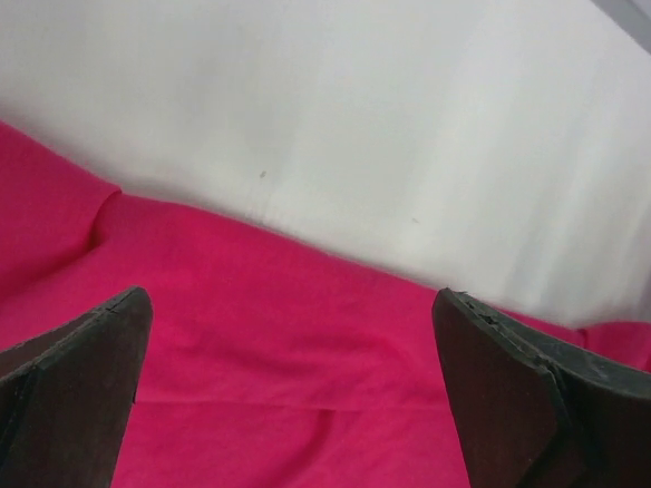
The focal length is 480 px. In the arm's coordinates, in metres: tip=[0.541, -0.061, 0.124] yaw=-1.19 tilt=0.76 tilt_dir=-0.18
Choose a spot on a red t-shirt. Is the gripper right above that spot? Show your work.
Red t-shirt: at (281, 359)
Going straight down, the gripper lands at: (208, 229)
Offset right in the image ~ 0.040 m
Offset up in the image ~ -0.081 m
Image right, in the arm's axes = (cos(yaw), sin(yaw)) = (cos(-1.19), sin(-1.19)) = (0.372, -0.928)
Image up, in the arm's axes = (-sin(yaw), cos(yaw)) = (0.928, 0.372)
Move = offset right * image right + offset up * image up = 0.040 * (0.372, -0.928) + (-0.081) * (0.928, 0.372) = (-0.060, -0.067) m
Target = tip + move = (0.541, -0.061) + (-0.060, -0.067) = (0.481, -0.128) m
Distance to move = sqrt((-0.060)**2 + (-0.067)**2) = 0.090 m
Lined up (within 0.02 m)? 0.090 >= 0.02, so no
